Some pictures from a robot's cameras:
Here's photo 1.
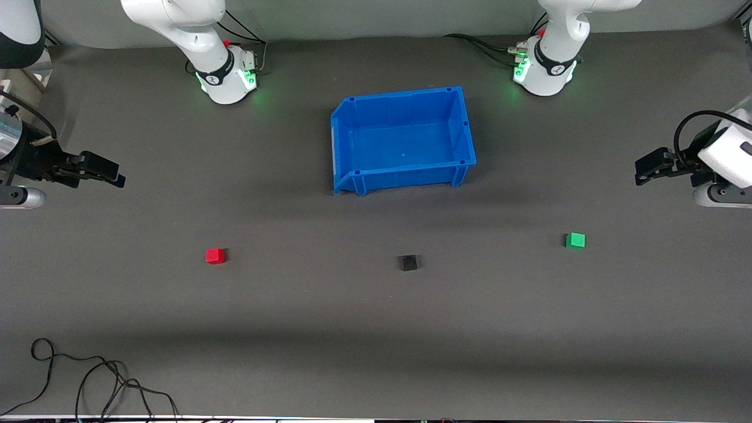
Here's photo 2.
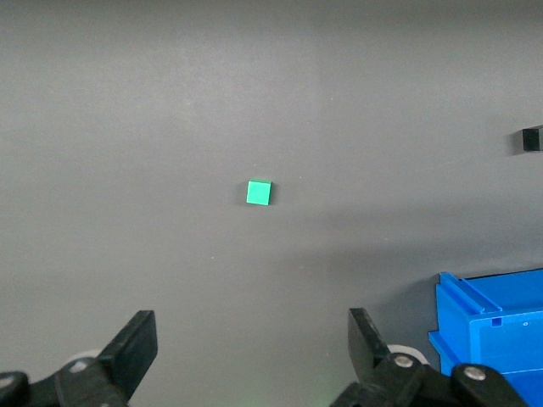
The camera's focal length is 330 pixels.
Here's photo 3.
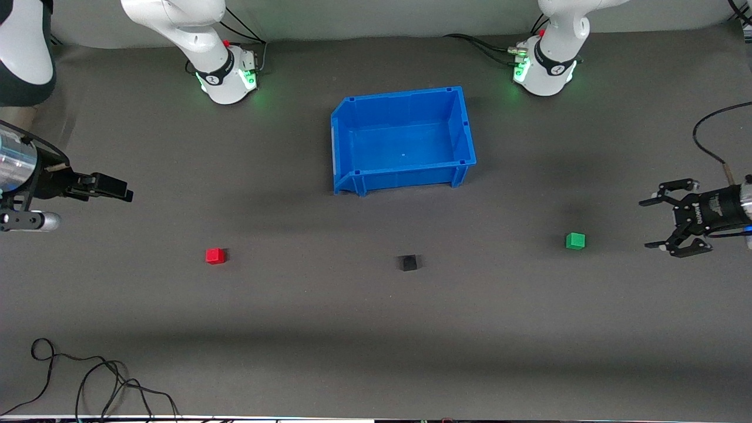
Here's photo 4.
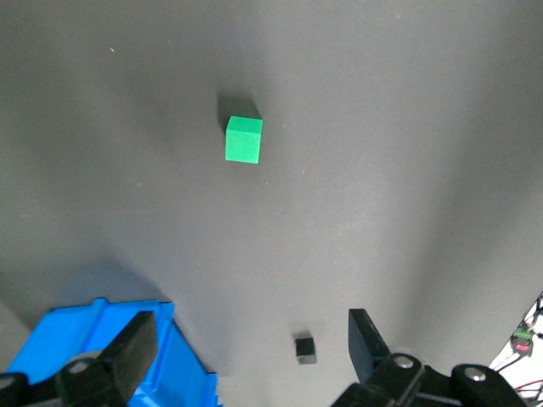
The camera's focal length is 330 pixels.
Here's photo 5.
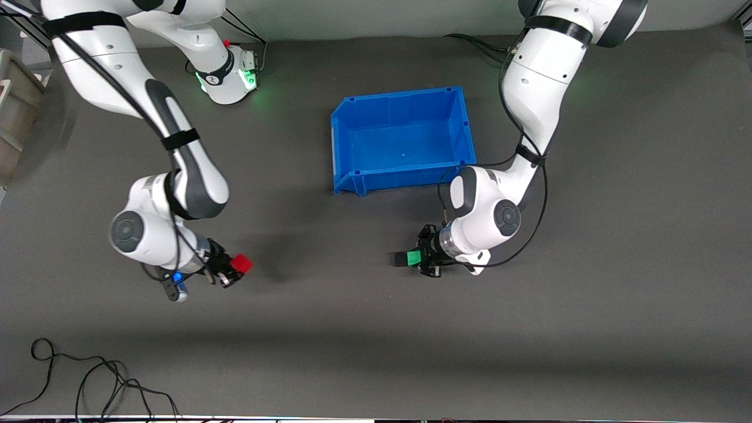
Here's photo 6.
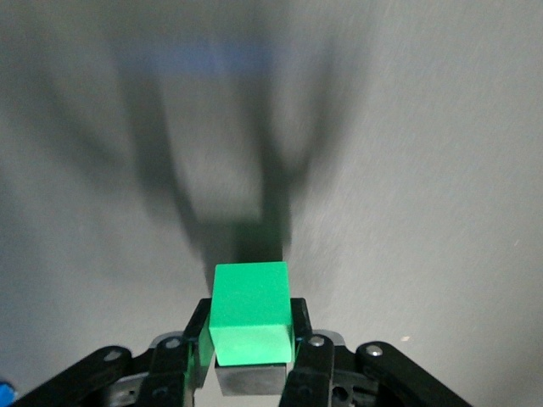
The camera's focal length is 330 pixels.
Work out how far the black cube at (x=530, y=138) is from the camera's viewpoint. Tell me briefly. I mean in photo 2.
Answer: Depth: 0.527 m.
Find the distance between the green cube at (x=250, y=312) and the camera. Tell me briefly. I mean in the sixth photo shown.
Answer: Maybe 0.138 m.
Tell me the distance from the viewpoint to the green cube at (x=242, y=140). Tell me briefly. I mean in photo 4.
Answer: Depth: 0.336 m.
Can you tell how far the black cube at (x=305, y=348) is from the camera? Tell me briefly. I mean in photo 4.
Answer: Roughly 0.626 m.
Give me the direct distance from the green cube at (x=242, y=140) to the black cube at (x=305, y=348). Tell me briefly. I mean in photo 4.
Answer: Roughly 0.455 m.
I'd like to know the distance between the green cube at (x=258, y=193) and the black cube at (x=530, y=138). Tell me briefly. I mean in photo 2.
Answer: 0.450 m or so.
